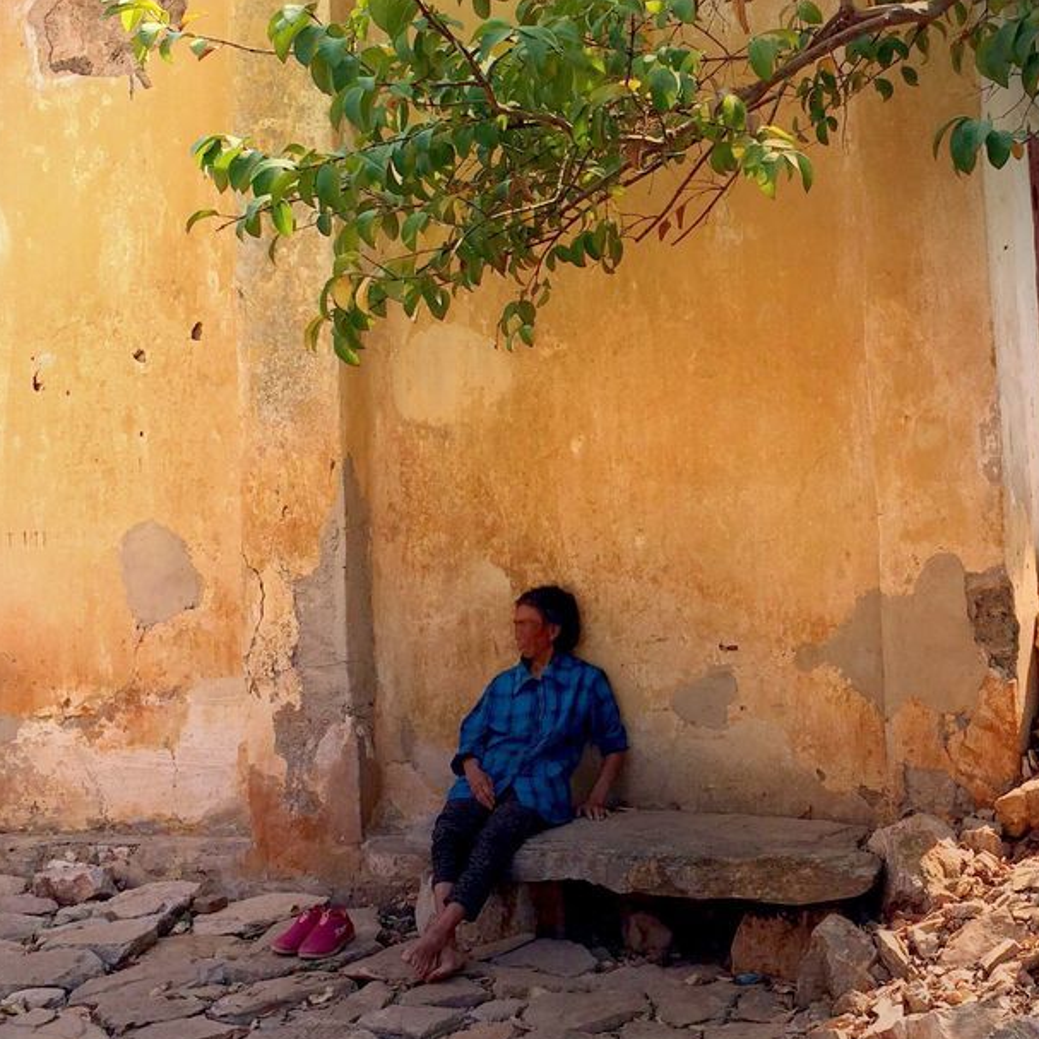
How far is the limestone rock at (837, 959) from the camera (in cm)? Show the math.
Edges: (832, 914), (832, 1005)
Real size: about 25.8 cm
Apparent size = 1005 - 914 = 91 px
Focal length: about 1690 px
Distance from the camera = focal length * real size / apparent size = 1690 * 25.8 / 91 = 479.1 cm
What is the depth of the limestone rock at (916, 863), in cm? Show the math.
Edges: (916, 813), (916, 913)
Real size: about 29.4 cm
Apparent size = 913 - 813 = 100 px
Distance from the camera = focal length * real size / apparent size = 1690 * 29.4 / 100 = 496.9 cm
